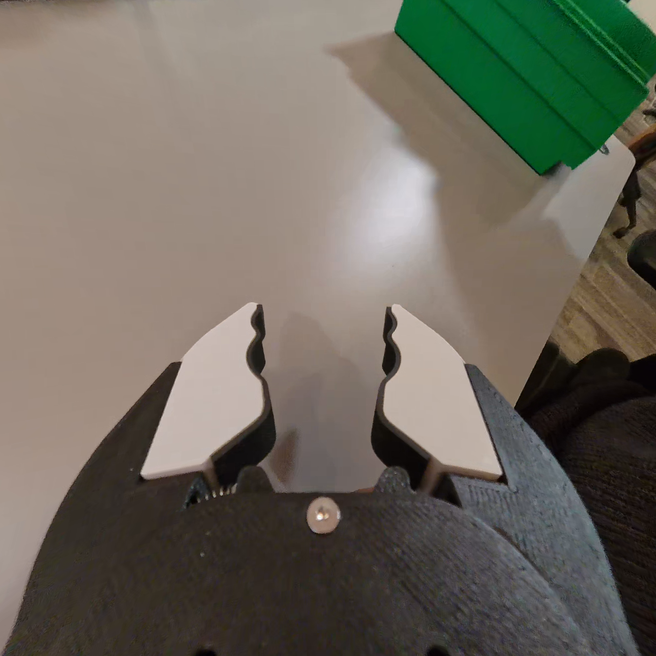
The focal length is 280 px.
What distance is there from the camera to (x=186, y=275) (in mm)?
170

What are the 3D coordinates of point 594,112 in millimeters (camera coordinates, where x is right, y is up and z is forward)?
(272, 220, 281)

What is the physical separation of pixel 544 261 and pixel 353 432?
27.9 cm

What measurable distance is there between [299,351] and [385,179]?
189 mm

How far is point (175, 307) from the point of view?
0.162 m

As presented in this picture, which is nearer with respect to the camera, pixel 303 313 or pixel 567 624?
pixel 567 624

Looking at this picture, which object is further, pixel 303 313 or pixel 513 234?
pixel 513 234

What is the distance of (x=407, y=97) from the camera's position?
31.3 centimetres

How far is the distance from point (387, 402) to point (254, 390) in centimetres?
3.9

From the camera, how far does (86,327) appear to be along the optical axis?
0.476 ft

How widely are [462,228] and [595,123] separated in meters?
0.187

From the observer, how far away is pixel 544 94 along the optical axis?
0.296 m

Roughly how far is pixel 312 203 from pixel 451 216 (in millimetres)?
141

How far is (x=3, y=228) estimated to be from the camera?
14.8cm

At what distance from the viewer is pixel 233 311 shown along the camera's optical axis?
0.173 m

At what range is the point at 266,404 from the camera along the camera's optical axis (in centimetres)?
7.6

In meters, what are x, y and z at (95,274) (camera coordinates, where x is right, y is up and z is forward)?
(-0.131, 0.030, 0.155)

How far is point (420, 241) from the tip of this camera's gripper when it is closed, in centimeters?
14.7

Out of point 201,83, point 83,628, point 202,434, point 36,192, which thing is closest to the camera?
point 83,628

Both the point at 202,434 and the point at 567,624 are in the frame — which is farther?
the point at 202,434

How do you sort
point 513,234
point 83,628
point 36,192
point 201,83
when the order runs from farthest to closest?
point 513,234
point 201,83
point 36,192
point 83,628

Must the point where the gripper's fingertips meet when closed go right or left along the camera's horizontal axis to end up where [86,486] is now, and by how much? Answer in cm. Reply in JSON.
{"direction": "left", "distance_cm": 4.9}

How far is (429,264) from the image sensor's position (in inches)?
9.37

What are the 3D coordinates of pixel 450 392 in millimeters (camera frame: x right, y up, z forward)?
(36, -19, 81)

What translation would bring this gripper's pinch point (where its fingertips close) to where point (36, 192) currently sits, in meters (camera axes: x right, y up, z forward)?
(-0.167, 0.069, 0.015)

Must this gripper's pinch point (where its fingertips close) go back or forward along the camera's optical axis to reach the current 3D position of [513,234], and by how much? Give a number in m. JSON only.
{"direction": "forward", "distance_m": 0.145}

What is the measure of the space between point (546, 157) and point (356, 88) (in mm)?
240
